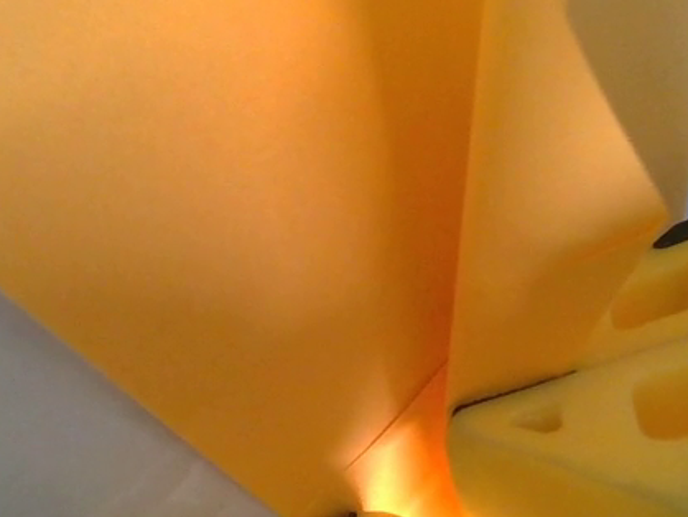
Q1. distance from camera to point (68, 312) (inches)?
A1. About 2.4 in from the camera.

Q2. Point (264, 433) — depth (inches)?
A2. It's roughly 3.0 in from the lens.

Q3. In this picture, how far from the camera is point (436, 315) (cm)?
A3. The camera is 8.8 cm from point (436, 315).

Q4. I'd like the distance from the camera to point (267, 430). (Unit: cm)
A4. Depth: 7.7 cm.

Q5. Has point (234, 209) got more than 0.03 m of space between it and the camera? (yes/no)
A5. yes

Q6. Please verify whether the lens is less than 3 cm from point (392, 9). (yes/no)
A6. no

